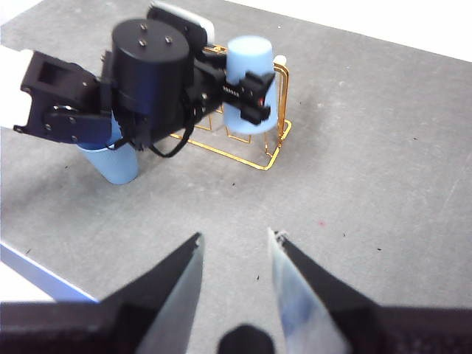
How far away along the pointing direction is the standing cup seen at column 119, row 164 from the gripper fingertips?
15.2in
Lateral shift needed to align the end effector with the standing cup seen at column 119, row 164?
7.5in to the left
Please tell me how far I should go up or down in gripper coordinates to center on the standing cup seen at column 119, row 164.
3.9in down
